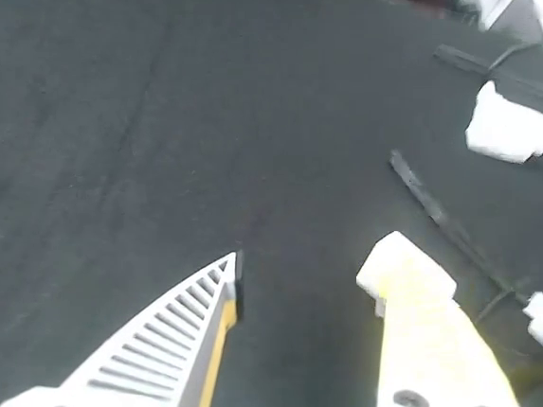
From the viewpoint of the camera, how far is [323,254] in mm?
279

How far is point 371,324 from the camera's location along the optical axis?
25.5 cm

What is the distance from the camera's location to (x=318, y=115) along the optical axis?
356 millimetres

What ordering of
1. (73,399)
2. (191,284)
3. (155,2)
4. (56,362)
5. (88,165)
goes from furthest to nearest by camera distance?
(155,2)
(88,165)
(56,362)
(191,284)
(73,399)

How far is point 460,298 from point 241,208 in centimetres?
15.2

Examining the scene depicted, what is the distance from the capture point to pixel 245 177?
306 mm

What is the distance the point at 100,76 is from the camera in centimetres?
34.5

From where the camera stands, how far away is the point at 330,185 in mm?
313

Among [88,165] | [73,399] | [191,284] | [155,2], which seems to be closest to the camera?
[73,399]

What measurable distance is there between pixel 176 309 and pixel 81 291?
16.4cm

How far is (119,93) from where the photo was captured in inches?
13.27

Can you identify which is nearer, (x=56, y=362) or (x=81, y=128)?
(x=56, y=362)

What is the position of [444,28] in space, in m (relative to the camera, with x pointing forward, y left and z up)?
(0.450, -0.182, 0.184)

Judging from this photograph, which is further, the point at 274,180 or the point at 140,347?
the point at 274,180

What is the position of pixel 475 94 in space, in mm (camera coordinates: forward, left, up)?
(397, -189, 101)

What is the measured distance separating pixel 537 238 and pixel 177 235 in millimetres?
253

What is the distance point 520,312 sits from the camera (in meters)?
0.271

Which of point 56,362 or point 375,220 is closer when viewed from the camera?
point 56,362

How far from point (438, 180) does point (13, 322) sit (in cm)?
29.5

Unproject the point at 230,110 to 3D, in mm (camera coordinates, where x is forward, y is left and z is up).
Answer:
(344, 33, 75)

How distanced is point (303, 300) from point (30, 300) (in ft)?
0.501

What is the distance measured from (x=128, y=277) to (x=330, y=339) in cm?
12.2

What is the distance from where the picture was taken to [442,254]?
29.0 centimetres
